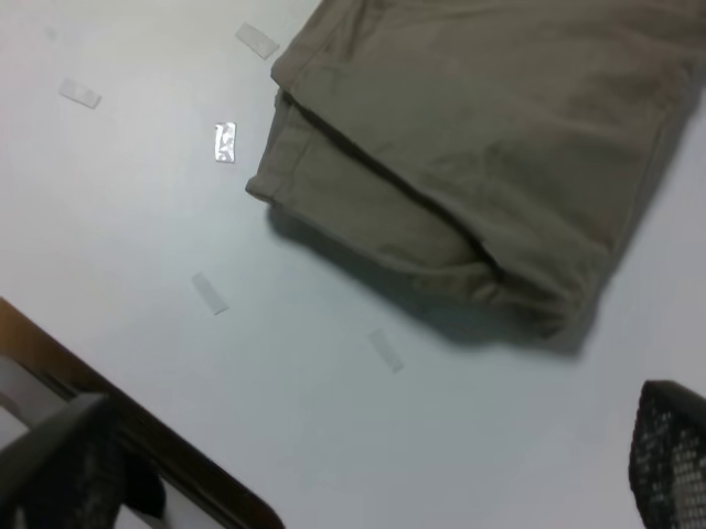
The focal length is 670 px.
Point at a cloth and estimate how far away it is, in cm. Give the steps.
Pixel: (474, 142)
Endpoints: (293, 40), (648, 176)
Apparent size = √((648 − 293)² + (176 − 40)²) = 380 px
Physical size ≈ 24.7 cm
Depth = focal length × physical size / apparent size = 670 × 24.7 / 380 = 43.5 cm
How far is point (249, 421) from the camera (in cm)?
43.2
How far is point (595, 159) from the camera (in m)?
0.42
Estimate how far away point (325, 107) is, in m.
0.43
